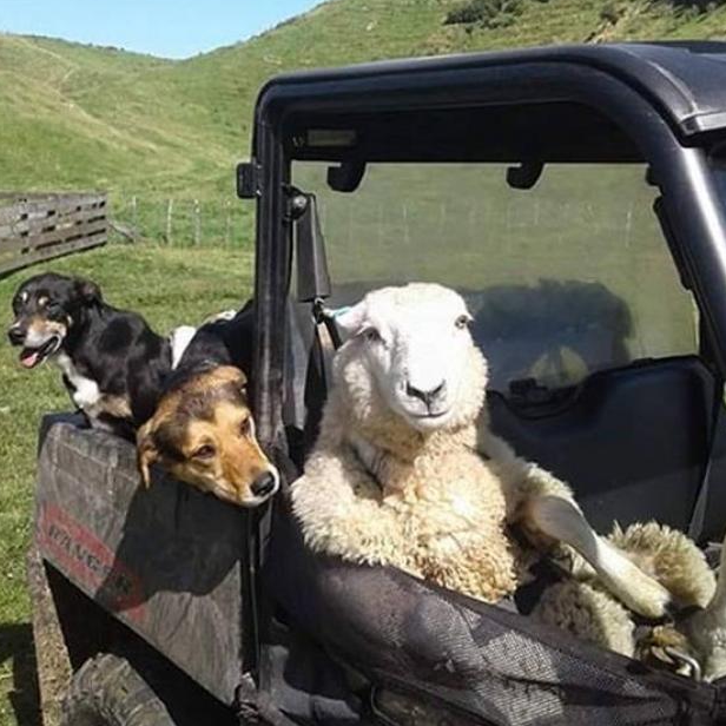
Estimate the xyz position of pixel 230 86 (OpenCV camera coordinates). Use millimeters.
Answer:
(-7212, -15033, 68951)

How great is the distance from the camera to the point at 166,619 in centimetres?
259

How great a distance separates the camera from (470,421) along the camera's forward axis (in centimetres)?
209

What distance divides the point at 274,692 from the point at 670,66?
1336mm

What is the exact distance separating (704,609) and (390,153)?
45.0 inches

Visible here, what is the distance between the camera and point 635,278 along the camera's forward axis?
9.69 feet

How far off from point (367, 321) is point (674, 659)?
73 centimetres

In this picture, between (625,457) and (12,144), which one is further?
(12,144)

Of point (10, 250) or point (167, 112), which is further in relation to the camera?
point (167, 112)

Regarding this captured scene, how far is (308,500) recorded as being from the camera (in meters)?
2.09

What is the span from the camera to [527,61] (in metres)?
1.74

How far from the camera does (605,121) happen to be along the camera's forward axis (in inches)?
85.3

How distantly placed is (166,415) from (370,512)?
0.64m

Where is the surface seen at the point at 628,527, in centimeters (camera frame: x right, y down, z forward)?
(54, 33, 257)

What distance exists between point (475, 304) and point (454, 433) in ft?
2.30

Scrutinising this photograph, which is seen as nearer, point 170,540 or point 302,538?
point 302,538

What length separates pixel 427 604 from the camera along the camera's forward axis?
1.88m

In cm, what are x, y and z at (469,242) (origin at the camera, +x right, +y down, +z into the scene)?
(23, -26, 276)

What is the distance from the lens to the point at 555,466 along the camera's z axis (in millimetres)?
2728

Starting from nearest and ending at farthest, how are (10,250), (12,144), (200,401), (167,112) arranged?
(200,401)
(10,250)
(12,144)
(167,112)

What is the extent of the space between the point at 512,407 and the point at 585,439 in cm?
17

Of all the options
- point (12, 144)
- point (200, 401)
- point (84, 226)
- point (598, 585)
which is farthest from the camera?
point (12, 144)

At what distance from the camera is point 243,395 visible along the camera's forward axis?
2.46 metres
